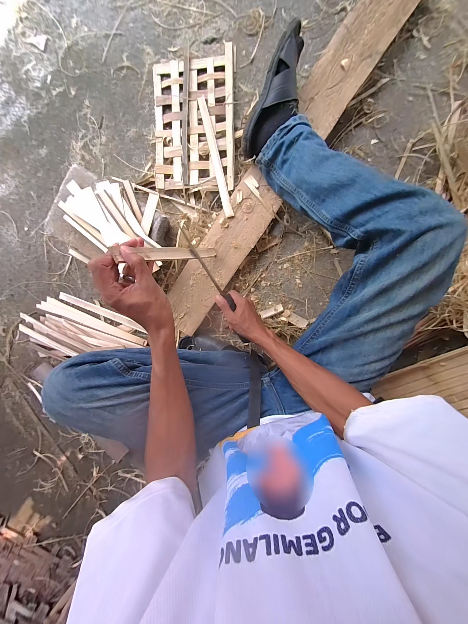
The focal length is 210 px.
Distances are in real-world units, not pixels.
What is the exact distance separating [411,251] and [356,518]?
0.346 metres

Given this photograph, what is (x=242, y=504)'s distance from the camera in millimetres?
228

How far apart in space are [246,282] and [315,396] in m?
0.370

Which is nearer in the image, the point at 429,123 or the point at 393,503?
the point at 393,503

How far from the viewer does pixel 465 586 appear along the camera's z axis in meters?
0.135

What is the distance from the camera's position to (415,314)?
342 millimetres

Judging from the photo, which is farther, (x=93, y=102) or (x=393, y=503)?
(x=93, y=102)

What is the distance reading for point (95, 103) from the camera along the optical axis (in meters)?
0.622

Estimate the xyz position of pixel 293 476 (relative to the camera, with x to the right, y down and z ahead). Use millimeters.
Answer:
(68, 189, 244)

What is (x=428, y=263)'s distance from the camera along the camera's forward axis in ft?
1.044

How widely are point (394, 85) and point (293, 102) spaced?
32.5 cm

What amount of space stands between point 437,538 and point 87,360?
0.443 meters

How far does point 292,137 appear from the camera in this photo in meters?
0.475

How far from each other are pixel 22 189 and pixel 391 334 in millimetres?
1063

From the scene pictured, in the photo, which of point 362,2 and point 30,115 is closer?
point 362,2

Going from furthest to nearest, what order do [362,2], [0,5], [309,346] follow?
[0,5]
[362,2]
[309,346]

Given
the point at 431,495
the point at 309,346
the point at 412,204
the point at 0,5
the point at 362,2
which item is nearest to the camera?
the point at 431,495

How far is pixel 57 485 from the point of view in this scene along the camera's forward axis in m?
0.734

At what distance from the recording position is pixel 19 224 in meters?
0.668

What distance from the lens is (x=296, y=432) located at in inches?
11.68

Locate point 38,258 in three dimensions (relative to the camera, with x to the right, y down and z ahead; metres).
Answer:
(-0.622, -0.171, 0.675)

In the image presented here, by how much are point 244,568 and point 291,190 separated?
608 millimetres

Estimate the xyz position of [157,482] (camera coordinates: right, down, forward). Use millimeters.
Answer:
(-107, 238, 296)
